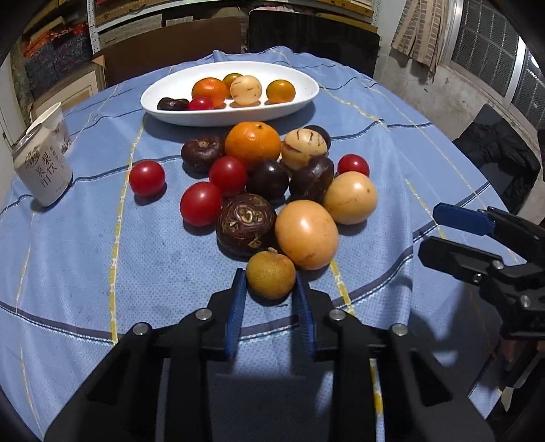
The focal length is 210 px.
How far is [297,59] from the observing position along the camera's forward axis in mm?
466

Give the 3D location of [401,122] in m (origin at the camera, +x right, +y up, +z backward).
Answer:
(0.229, 0.178, -0.280)

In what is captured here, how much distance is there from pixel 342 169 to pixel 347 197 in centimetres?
4.7

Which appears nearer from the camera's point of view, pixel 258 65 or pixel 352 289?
pixel 352 289

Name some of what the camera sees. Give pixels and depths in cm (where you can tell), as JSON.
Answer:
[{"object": "tan round fruit", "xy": [306, 234], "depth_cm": 11.2}, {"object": "blue tablecloth", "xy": [85, 255]}, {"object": "dark ridged fruit", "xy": [245, 224], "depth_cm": 12.6}, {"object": "small brown fruit", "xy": [270, 274], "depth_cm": 10.8}, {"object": "white oval dish", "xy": [163, 91], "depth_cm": 25.0}]

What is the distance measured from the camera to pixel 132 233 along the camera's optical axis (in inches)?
5.47

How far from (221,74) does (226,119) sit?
21.4 centimetres

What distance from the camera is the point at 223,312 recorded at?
0.082m

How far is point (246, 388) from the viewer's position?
9.0 centimetres

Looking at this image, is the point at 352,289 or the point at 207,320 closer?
the point at 207,320

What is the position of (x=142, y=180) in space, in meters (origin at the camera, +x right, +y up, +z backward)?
(-0.099, 0.034, -0.140)

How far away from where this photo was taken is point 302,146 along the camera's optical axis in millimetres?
159

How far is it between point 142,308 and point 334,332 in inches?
4.54

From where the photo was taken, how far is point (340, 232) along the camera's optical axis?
0.153 m

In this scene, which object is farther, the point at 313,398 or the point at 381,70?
the point at 381,70

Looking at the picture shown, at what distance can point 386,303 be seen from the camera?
0.116 meters

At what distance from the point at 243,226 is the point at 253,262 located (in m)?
0.024

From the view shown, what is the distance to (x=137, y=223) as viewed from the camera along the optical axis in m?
0.144
